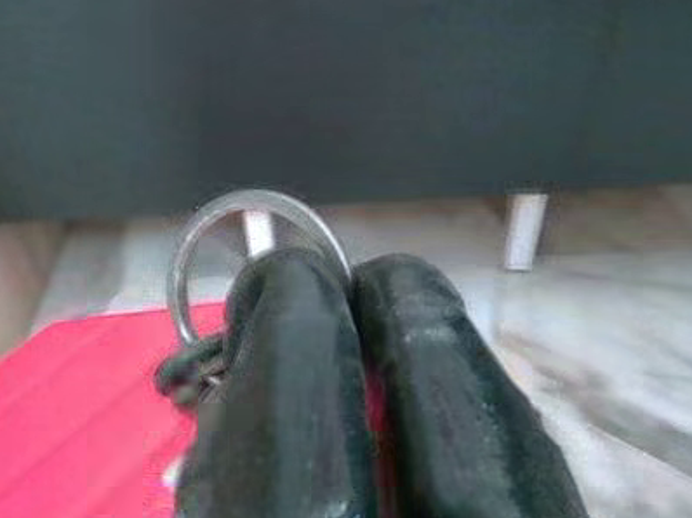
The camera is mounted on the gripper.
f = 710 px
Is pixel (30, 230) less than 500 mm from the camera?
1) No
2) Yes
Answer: 1)
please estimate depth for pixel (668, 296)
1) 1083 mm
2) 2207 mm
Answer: 1)
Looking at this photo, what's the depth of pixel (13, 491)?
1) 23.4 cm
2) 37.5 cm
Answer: 2)
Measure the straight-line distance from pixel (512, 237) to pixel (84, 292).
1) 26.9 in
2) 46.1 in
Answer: 1)
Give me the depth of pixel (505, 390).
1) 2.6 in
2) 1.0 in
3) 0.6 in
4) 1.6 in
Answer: 1)
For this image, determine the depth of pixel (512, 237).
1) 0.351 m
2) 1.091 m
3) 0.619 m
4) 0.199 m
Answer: 2)
